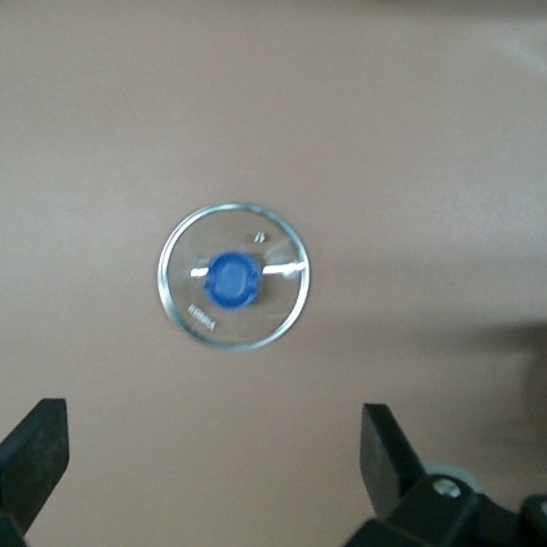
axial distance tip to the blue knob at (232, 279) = 362mm.
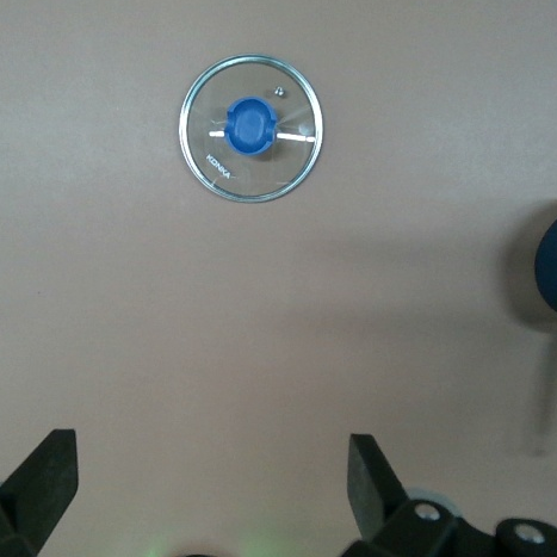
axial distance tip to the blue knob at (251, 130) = 362mm.
